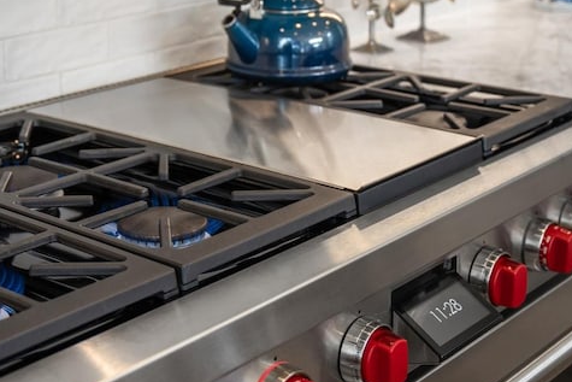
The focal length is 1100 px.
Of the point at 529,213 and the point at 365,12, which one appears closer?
the point at 529,213

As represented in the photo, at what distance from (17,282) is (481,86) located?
94cm

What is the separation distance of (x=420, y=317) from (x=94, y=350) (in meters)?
0.44

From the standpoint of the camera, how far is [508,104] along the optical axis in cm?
166

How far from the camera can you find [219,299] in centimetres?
101

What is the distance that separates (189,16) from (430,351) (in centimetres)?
98

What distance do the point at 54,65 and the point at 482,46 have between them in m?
0.94

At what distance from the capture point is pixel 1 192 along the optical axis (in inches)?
48.2

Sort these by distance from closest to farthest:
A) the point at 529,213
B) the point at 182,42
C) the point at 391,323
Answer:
1. the point at 391,323
2. the point at 529,213
3. the point at 182,42

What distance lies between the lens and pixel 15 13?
1.68 metres

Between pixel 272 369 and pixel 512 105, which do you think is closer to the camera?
pixel 272 369

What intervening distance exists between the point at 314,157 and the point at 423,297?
0.24 meters

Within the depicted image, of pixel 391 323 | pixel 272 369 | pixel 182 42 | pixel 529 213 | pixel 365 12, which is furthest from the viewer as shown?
pixel 365 12

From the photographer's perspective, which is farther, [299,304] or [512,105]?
[512,105]

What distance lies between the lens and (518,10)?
107 inches

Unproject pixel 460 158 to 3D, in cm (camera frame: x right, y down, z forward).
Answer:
(22, -4, 140)

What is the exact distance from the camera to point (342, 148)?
4.65 feet

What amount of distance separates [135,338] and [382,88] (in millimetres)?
907

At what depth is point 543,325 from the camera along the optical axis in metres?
1.48

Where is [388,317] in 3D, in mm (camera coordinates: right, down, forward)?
(112, 139, 1212)

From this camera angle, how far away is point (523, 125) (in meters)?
1.53

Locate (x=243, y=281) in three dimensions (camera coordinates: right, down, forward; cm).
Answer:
(-4, 9, 105)

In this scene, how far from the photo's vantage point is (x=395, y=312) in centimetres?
122
